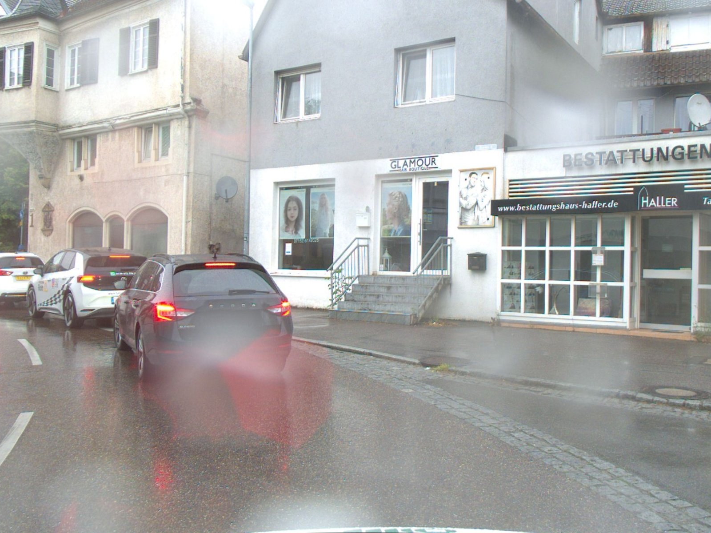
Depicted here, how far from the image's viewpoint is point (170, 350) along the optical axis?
795 cm

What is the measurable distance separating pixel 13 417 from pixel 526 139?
1304cm

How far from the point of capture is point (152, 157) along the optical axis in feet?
75.4

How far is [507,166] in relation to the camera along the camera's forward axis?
51.5ft

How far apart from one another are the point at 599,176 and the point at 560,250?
1.67 metres

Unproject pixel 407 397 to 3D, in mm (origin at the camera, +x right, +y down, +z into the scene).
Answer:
(578, 1380, 7903)

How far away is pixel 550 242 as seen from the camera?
48.2 ft

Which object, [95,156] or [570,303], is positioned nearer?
[570,303]

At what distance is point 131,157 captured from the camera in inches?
933

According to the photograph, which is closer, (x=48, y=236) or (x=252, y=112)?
(x=252, y=112)

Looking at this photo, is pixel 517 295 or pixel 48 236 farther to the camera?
pixel 48 236

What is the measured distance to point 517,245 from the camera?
15.4 m

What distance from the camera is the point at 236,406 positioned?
7.60 m

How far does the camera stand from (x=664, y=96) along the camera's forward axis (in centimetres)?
2297

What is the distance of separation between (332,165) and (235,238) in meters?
6.22

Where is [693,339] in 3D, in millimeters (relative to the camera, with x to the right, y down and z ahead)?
(6178, 1268, 13043)

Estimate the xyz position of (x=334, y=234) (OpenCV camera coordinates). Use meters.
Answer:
(-0.54, -0.78, 18.36)

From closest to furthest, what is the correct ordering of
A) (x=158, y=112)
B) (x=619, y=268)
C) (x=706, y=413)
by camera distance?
1. (x=706, y=413)
2. (x=619, y=268)
3. (x=158, y=112)

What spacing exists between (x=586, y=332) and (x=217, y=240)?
41.1 ft

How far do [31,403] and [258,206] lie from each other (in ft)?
41.8

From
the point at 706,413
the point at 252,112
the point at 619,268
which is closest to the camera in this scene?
the point at 706,413

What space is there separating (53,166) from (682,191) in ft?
72.1

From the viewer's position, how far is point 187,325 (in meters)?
7.94
